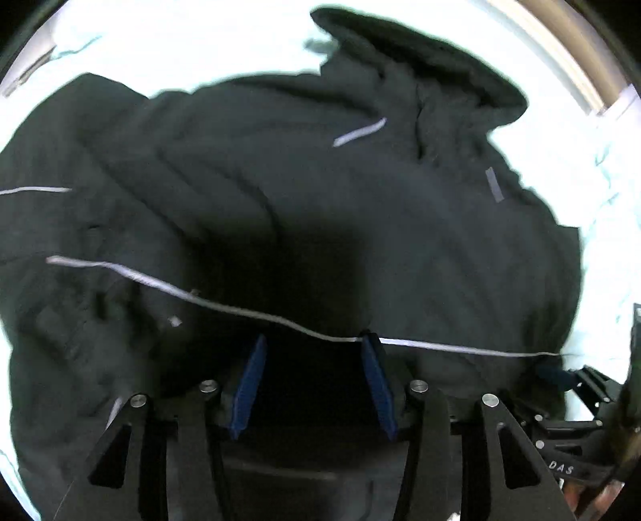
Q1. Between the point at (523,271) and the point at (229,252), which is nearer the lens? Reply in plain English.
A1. Weighing the point at (229,252) against the point at (523,271) for camera distance, the nearer is the point at (229,252).

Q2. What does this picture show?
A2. A black hooded or high-collared garment with pale stripes lies on a light surface, with a gripper reaching over it.

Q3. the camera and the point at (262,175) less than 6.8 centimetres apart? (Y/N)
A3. N

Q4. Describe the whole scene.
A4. A dark garment with thin pale lines across it is spread out, slightly wrinkled, on a bright white or pale blue surface. A black gripper with two blue-edged fingers extends over it from the bottom of the view. Part of another black mechanical device is visible at the lower right.

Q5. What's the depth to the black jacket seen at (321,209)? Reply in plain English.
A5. From the lens, the black jacket seen at (321,209) is about 13.5 centimetres away.

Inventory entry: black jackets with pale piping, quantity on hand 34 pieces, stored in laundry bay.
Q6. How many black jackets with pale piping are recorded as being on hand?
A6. The entry records 34 pieces on hand.

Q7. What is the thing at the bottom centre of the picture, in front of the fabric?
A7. A black gripper with blue-edged fingers

